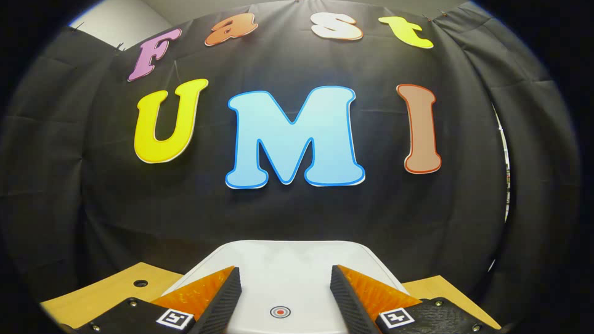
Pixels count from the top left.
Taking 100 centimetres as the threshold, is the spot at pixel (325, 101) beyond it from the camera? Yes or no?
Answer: no
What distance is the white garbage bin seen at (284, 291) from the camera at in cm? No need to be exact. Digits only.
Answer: 13
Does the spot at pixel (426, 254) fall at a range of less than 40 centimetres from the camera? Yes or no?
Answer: no
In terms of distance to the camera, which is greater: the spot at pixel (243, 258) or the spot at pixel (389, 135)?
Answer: spot at pixel (389, 135)
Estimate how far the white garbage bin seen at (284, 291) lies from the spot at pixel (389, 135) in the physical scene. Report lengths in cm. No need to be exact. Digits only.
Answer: 48
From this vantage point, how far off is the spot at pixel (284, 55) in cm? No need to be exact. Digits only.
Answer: 52
